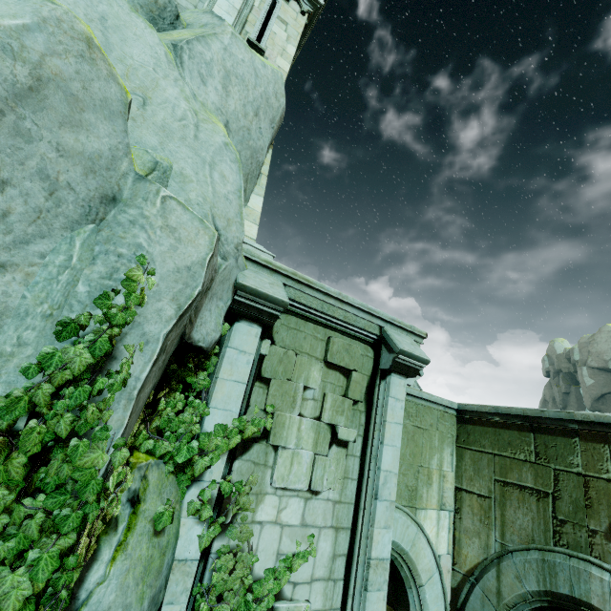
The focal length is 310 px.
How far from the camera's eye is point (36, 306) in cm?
237

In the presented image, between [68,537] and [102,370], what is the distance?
1.12 meters

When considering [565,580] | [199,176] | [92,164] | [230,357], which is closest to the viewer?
[92,164]

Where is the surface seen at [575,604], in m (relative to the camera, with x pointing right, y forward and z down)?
(4.60, 5.21, 5.11)

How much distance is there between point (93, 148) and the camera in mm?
2693

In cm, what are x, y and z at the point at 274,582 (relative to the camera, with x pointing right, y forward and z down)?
(-47, 465, 422)

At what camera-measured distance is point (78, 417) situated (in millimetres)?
2393

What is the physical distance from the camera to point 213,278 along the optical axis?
3820 millimetres

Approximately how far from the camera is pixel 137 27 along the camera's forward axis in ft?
13.8

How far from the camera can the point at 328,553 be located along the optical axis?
5352 millimetres

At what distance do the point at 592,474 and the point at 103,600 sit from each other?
303 inches

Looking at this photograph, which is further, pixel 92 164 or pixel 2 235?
pixel 92 164

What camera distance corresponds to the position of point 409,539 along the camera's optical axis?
6434mm

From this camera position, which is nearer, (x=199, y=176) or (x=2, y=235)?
(x=2, y=235)

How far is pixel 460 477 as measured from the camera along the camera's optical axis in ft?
24.9

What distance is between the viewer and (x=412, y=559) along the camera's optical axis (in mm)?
6391

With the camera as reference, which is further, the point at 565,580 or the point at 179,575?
the point at 565,580

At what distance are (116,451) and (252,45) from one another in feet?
29.9

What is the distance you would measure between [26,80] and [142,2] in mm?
4496

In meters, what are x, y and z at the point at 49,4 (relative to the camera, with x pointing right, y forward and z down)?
(-1.95, 2.33, -2.29)

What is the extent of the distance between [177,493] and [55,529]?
2.14 m

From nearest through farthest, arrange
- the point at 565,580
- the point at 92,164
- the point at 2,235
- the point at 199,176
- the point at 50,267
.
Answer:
the point at 2,235 < the point at 50,267 < the point at 92,164 < the point at 199,176 < the point at 565,580

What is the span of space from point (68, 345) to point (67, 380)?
26 cm
